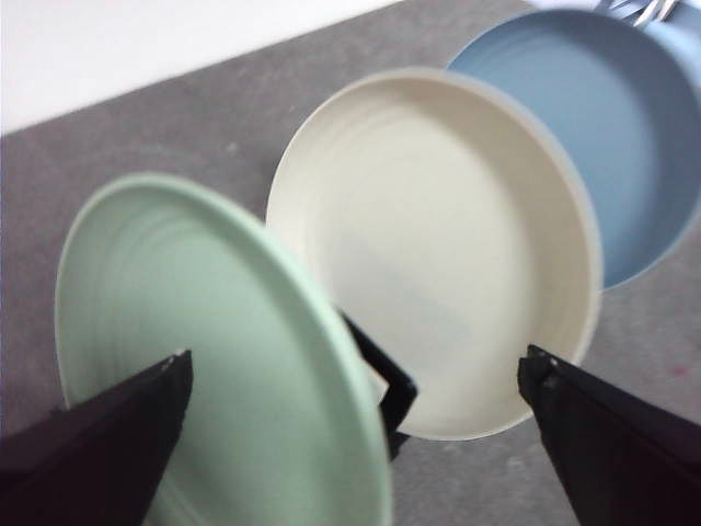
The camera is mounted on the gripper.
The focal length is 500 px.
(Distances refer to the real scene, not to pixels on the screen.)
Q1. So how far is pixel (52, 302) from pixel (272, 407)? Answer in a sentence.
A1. It's about 24.9 cm.

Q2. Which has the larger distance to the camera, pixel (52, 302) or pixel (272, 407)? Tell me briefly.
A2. Pixel (52, 302).

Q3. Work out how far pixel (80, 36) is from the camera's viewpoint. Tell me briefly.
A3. 45.7 cm.

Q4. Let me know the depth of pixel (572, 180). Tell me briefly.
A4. About 22.3 cm.

